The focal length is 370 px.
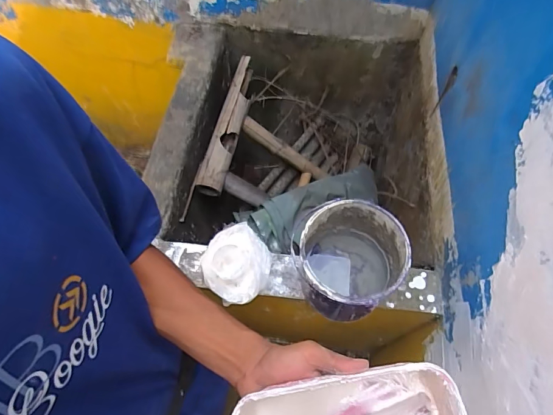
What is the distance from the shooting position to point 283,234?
108.4 cm

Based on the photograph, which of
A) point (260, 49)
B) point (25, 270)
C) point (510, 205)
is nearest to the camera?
point (25, 270)

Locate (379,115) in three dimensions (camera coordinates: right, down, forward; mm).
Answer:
(423, -376, 1484)

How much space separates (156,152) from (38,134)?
0.756 m

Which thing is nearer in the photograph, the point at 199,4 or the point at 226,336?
the point at 226,336

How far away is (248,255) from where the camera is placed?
0.713 m

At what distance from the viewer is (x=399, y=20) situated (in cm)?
107.9

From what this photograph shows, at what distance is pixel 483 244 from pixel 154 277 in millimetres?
514

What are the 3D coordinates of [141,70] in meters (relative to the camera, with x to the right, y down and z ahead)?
(-0.496, -0.506, 1.374)

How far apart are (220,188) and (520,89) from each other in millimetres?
735

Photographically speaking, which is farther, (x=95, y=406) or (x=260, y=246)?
(x=260, y=246)

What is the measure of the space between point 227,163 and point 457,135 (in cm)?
60.3

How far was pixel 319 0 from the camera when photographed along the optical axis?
3.517 ft

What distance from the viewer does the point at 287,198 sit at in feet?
3.615

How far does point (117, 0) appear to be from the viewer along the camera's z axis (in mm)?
1137

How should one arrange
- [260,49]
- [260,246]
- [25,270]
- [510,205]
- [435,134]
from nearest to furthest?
[25,270]
[510,205]
[260,246]
[435,134]
[260,49]

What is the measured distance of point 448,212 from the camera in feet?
2.530

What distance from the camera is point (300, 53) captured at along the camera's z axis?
1.199 m

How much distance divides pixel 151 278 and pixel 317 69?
106.1 cm

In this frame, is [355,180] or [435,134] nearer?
[435,134]

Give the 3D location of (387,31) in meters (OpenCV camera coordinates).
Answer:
(0.344, -0.546, 1.120)

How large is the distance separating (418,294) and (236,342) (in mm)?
506

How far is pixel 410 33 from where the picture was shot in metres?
1.105
